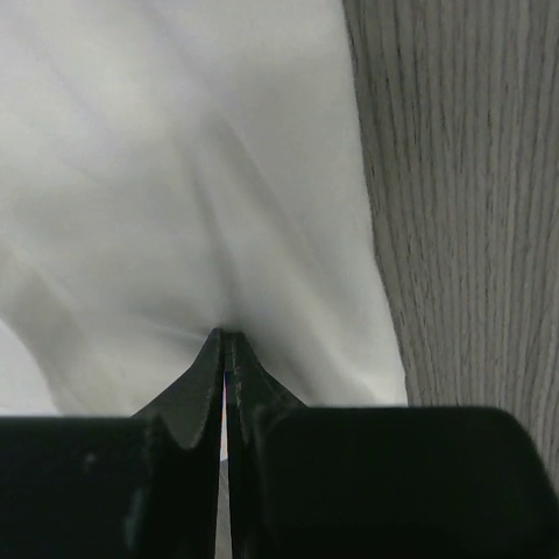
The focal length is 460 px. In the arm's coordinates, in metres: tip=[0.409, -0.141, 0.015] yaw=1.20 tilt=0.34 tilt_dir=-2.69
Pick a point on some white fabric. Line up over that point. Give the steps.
White fabric: pixel (133, 175)
Where the gripper would land: (228, 338)
Gap right in the picture ≈ -0.025 m
Gap up in the picture ≈ 0.054 m
Picture right, in the arm's axes = (cos(yaw), sin(yaw)) = (cos(1.20), sin(1.20)) = (0.362, 0.932)
Picture up, in the arm's axes = (-sin(yaw), cos(yaw)) = (-0.932, 0.362)
Move = gap right * picture right + gap up * picture up = -0.025 * (0.362, 0.932) + 0.054 * (-0.932, 0.362) = (-0.059, -0.004) m
New position = tip + move = (0.409, -0.141) + (-0.059, -0.004) = (0.350, -0.145) m
Length of the move = sqrt((-0.059)^2 + (-0.004)^2) = 0.059 m
Lined up already (within 0.02 m)? 0.059 >= 0.02, so no
